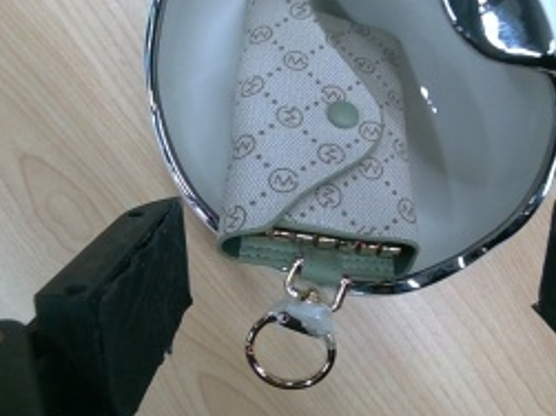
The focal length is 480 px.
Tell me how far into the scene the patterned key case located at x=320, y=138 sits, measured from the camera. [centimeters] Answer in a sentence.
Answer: It's roughly 14.9 cm from the lens.
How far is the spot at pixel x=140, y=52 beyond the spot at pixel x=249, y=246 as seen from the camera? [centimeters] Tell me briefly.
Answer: 6.9 cm more distance.
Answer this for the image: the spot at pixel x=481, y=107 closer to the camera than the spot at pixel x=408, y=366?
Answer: Yes
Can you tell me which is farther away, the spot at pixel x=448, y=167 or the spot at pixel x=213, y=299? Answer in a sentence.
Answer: The spot at pixel x=213, y=299 is the more distant one.
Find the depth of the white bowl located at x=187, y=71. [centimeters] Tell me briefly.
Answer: Around 16.5 cm.
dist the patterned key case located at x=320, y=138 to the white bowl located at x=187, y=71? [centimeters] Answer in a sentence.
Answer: I'd say 5.3 cm.
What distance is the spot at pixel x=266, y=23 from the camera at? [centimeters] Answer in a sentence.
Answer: The depth is 17.1 cm.
